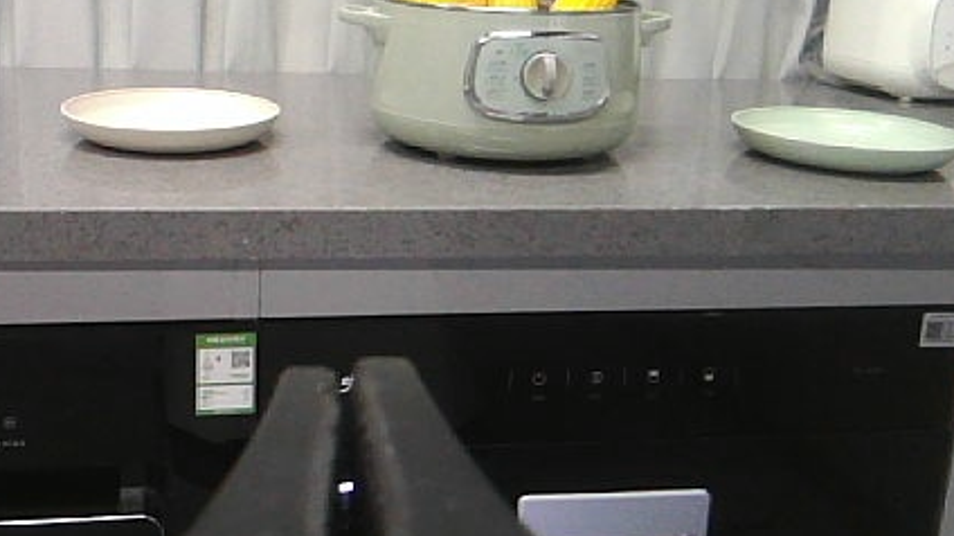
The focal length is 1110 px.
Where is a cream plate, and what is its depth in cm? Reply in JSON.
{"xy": [165, 131], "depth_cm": 92.6}
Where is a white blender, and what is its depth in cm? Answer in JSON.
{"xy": [934, 12], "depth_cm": 130.6}
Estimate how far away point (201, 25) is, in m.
1.418
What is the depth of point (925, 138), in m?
1.041
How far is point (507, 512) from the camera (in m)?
0.087
